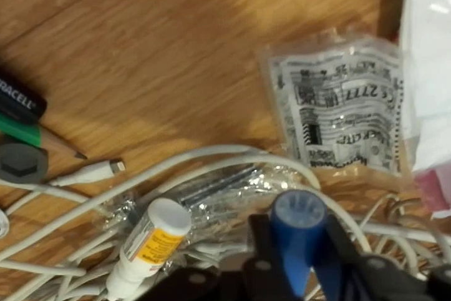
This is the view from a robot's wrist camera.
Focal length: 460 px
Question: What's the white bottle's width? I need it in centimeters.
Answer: 2.5 cm

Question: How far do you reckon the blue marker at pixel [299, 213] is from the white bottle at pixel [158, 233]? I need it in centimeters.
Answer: 10.5 cm

